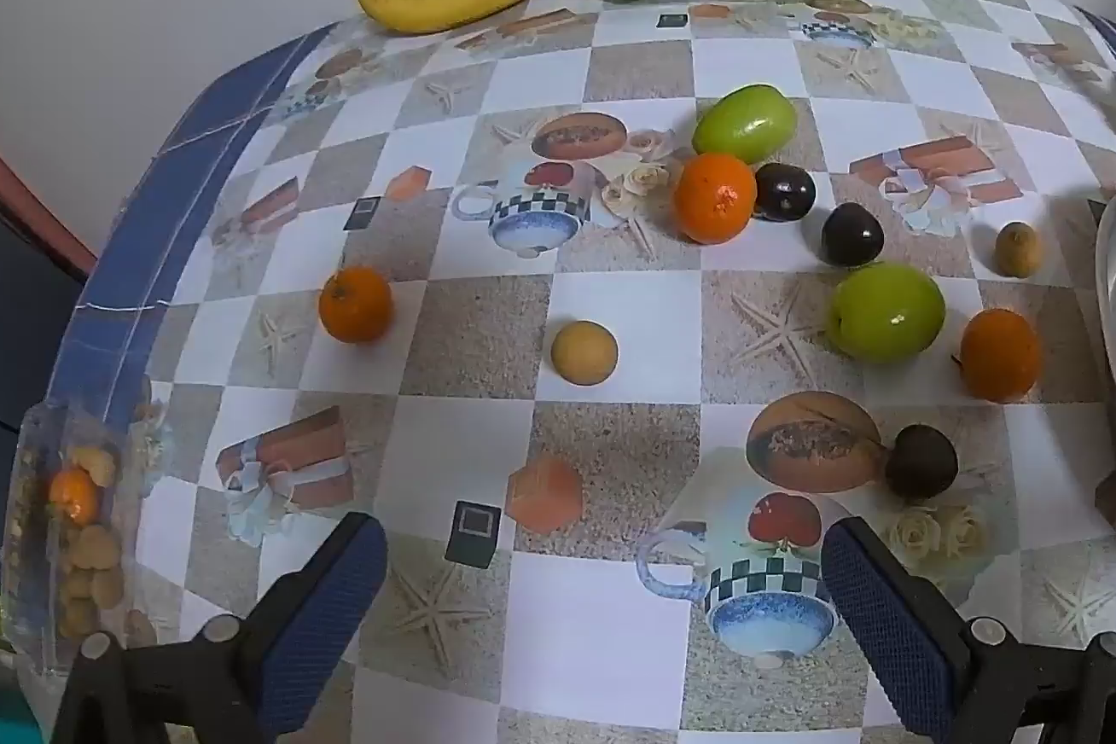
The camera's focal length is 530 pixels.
### The green fruit located at (886, 311) lands on which side, right or left, if the image is flipped side-to-side?
1: right
2: left
2

### In the camera image, is it false that the green fruit located at (886, 311) isn't on the orange located at (716, 192)'s left?
1: no
2: yes
1

